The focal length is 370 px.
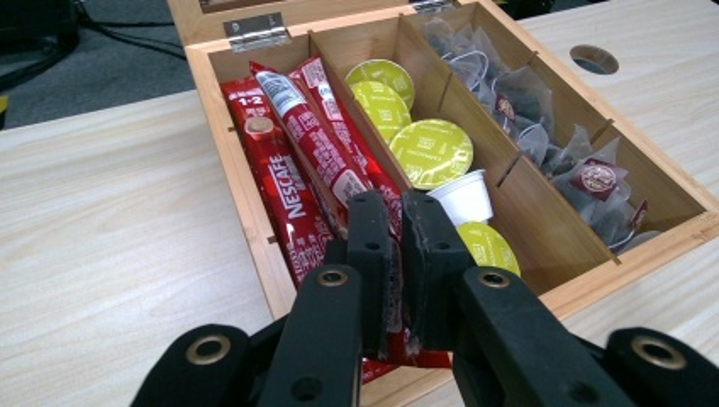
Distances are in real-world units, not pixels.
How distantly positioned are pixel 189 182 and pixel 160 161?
0.099 ft

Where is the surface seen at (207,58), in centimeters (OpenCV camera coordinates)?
(-9.3, -8.9, 22.5)

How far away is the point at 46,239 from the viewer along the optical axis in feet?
0.75

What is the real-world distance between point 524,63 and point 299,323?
269 millimetres

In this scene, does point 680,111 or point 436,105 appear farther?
point 680,111

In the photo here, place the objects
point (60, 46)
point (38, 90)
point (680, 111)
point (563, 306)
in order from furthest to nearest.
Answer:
point (60, 46), point (38, 90), point (680, 111), point (563, 306)

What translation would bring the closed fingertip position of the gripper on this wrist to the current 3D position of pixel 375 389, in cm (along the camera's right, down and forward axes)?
(-0.4, 5.8, 1.7)

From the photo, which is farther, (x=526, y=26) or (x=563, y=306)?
(x=526, y=26)

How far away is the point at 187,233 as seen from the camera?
0.24m

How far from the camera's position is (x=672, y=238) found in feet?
0.58

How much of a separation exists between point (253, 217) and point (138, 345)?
108mm

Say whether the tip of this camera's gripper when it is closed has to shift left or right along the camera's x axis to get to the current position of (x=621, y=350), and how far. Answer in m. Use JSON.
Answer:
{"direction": "right", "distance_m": 0.031}

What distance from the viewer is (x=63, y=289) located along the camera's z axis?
0.21m

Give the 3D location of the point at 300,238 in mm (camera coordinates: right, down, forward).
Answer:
(-26, 15, 165)

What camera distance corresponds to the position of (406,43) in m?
0.27

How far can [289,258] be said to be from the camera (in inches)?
6.43

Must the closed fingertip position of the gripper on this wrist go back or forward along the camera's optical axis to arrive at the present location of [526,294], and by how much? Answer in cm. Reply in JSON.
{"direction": "back", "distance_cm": 4.5}

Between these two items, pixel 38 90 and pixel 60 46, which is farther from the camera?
pixel 60 46

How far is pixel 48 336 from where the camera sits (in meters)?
0.20

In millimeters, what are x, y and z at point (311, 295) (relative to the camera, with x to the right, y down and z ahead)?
(-9, 17, 67)

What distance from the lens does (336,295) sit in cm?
6.7

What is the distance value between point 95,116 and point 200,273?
16.9 cm

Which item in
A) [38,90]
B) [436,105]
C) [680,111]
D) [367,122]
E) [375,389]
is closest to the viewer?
[375,389]

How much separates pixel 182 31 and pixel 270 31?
5.4 centimetres

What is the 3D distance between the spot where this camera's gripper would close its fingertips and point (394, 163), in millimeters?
82

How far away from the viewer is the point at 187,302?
0.21 meters

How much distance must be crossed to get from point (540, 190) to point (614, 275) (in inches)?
2.13
